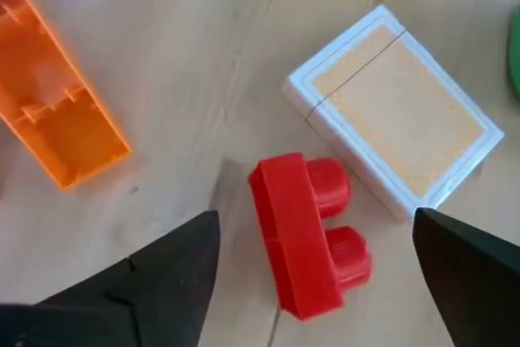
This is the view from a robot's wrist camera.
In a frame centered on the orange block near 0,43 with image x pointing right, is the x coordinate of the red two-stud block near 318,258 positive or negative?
Positive
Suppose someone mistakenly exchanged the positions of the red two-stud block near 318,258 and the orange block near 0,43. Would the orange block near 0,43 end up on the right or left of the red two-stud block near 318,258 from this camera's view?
Right
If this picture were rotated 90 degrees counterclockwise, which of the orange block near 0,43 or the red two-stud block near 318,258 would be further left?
The orange block
